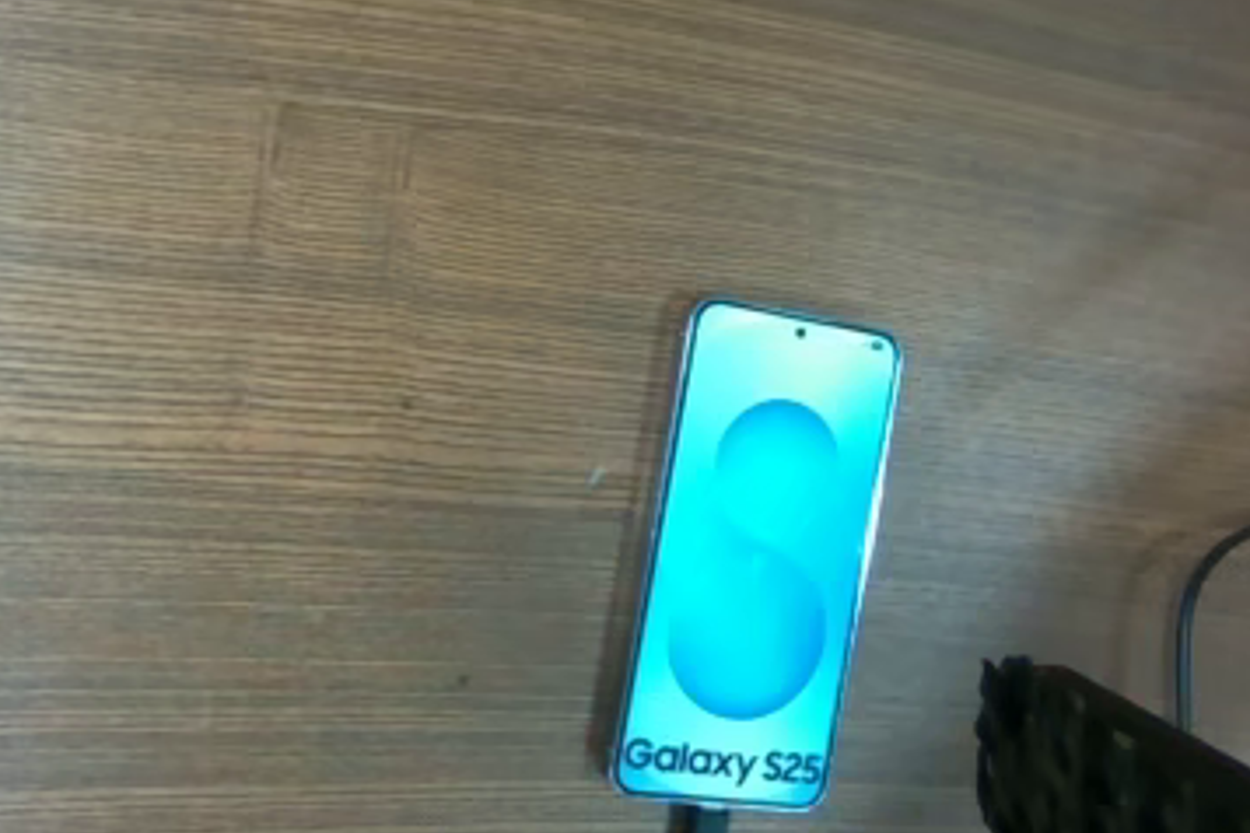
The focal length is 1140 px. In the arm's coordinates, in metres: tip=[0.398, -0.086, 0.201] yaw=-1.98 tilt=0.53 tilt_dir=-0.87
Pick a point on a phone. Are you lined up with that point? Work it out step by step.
Phone: at (772, 474)
Spot straight below the gripper: (266, 454)
Error right in the picture ~ 0.147 m
Error up in the picture ~ -0.007 m
Picture right, in the arm's axes = (cos(yaw), sin(yaw)) = (cos(-1.98), sin(-1.98)) = (-0.398, -0.917)
Picture up, in the arm's axes = (-sin(yaw), cos(yaw)) = (0.917, -0.398)
Move = error right * picture right + error up * picture up = 0.147 * (-0.398, -0.917) + (-0.007) * (0.917, -0.398) = (-0.065, -0.132) m
New position = tip + move = (0.398, -0.086) + (-0.065, -0.132) = (0.333, -0.218) m
Distance to move = sqrt((-0.065)**2 + (-0.132)**2) = 0.147 m
Lined up (within 0.02 m)? 0.147 >= 0.02, so no
